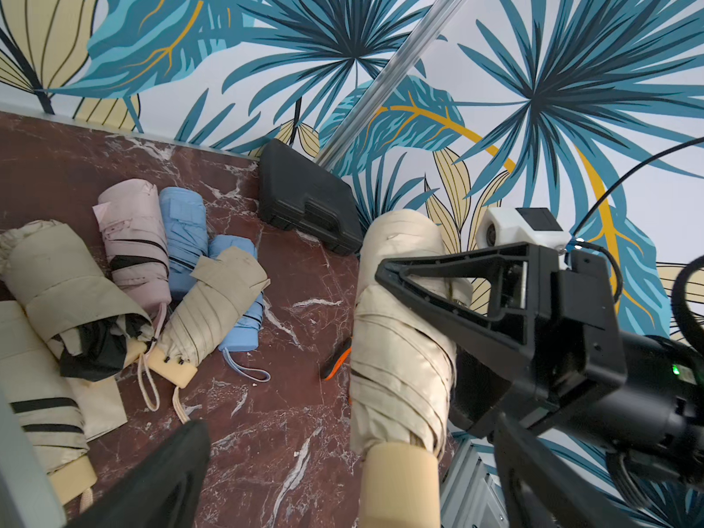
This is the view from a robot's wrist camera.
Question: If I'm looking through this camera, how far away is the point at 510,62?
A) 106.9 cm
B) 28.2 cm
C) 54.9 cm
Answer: C)

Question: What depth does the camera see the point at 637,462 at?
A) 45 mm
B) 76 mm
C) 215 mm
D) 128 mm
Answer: D)

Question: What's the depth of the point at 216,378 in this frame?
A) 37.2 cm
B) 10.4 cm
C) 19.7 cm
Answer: A)

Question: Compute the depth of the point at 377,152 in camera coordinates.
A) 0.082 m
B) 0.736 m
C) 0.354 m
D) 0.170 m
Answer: B)

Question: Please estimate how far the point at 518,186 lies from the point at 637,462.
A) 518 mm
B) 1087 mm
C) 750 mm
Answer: A)

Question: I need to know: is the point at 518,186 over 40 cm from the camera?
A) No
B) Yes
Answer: B)

